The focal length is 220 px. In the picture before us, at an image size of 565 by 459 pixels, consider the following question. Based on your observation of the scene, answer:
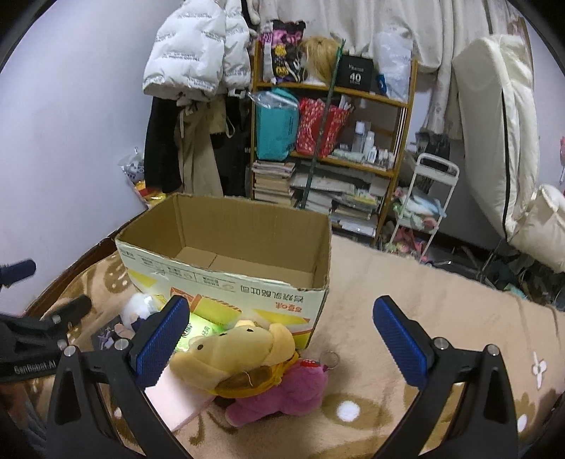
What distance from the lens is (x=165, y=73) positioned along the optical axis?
475mm

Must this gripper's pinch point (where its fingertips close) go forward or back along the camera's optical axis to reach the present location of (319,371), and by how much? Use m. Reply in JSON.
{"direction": "forward", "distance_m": 0.049}

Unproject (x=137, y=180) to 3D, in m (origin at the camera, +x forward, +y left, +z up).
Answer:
(0.886, 0.710, 0.267)

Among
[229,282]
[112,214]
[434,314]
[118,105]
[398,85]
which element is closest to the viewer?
[229,282]

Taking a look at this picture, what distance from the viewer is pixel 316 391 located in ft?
0.554

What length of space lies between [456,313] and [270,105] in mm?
917

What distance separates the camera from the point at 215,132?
0.930 metres

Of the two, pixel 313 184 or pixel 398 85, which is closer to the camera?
pixel 398 85

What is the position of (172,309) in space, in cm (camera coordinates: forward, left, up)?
(8.8, 5.0, -3.5)

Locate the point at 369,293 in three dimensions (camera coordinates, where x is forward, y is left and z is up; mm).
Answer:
(323, -142, -96)

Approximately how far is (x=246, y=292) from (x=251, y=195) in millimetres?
968

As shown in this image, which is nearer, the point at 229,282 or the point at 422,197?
the point at 229,282

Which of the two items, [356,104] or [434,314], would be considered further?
[356,104]

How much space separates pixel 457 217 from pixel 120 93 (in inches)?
80.10

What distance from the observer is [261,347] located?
0.544ft

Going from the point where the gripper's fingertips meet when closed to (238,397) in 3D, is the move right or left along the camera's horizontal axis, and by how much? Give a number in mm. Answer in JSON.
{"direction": "left", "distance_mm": 35}

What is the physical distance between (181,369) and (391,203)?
1000 mm

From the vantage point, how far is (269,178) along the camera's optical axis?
3.354 ft

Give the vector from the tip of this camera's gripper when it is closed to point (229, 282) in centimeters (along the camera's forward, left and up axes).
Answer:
(6.0, 4.8, -0.7)

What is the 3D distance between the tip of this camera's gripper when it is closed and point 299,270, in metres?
0.224

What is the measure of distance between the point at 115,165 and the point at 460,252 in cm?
202.6

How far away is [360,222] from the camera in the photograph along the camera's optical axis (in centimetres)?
104.7

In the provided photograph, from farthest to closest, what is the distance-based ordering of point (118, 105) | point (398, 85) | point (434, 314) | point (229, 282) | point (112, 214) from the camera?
point (112, 214) > point (118, 105) > point (398, 85) > point (434, 314) > point (229, 282)

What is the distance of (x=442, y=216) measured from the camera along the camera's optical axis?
718mm

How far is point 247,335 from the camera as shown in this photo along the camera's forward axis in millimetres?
173

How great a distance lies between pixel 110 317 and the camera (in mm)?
240

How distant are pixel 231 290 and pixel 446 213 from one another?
1402 millimetres
